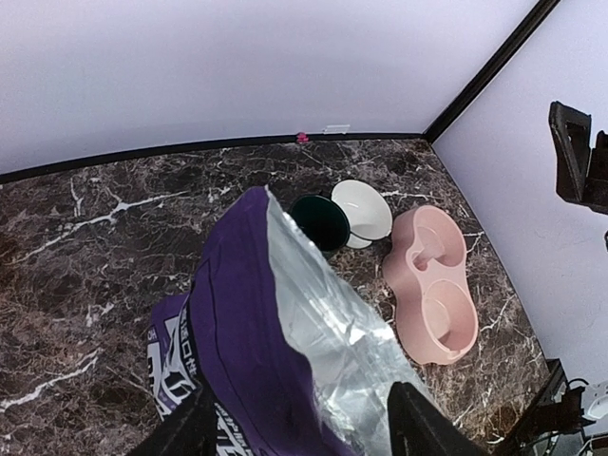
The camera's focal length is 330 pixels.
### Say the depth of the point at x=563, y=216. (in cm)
Approx. 59.0 cm.

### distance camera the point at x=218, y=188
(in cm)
Approx. 49.7 cm.

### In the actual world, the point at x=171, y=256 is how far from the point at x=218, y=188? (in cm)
Approx. 13.7 cm.

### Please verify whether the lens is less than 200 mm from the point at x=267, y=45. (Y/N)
N.

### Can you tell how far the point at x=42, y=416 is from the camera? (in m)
Approx. 0.252 m.

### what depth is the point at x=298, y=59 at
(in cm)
Approx. 47.3 cm.

